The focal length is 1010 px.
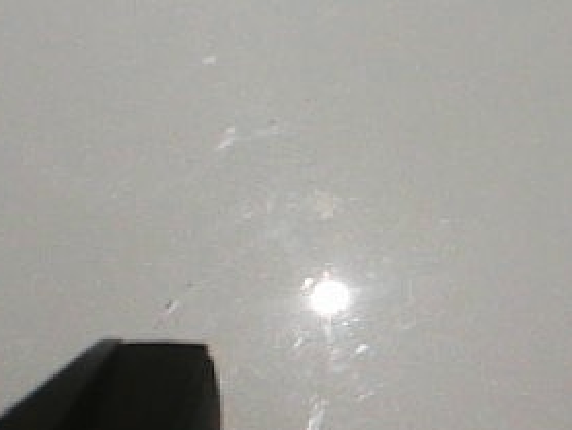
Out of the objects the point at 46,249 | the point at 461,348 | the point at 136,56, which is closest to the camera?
the point at 461,348

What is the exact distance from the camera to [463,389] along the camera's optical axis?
35.5 centimetres

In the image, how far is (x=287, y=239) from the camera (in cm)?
40.6

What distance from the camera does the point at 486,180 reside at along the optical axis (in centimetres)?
39.8

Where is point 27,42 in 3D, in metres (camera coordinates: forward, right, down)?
(0.501, -0.123, -0.083)

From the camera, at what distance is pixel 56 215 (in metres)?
0.442

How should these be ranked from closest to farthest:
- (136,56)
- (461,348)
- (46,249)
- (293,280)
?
(461,348), (293,280), (46,249), (136,56)

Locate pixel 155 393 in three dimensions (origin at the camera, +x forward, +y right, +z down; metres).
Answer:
(0.106, -0.013, 0.018)

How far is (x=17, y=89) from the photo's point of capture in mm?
486

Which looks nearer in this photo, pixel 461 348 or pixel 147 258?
pixel 461 348

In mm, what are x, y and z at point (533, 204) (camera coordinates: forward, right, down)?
(386, 97, -4)

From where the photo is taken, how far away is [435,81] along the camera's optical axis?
0.430m

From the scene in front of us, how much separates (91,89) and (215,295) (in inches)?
5.15

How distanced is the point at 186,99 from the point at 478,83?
13.1 cm

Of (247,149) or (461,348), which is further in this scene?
(247,149)

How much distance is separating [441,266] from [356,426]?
0.226 feet

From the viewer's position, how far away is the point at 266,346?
0.383 meters

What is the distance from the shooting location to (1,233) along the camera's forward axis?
1.454 feet

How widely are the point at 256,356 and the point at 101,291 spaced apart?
0.241 feet

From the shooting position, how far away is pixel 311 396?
36.8 centimetres

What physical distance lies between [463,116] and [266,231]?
0.095m

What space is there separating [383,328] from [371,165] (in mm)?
74
